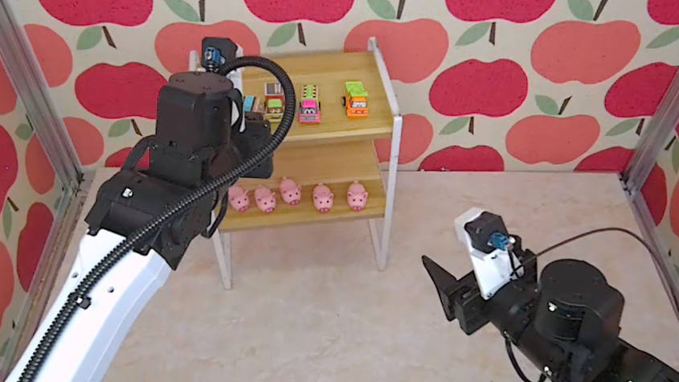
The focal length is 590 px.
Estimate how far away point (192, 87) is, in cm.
50.3
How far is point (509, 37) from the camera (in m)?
1.041
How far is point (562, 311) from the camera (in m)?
0.516
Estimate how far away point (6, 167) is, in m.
1.081
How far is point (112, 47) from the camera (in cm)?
104.5
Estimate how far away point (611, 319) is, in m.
0.512
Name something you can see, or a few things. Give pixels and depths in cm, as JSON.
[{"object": "green orange toy truck", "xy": [355, 101], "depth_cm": 83.4}]
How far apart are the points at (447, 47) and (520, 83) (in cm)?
16.7
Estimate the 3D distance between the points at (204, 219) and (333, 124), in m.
0.375
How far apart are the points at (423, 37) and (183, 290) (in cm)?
61.9
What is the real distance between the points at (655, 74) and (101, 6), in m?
0.994
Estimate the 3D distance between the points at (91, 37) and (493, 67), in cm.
72.7
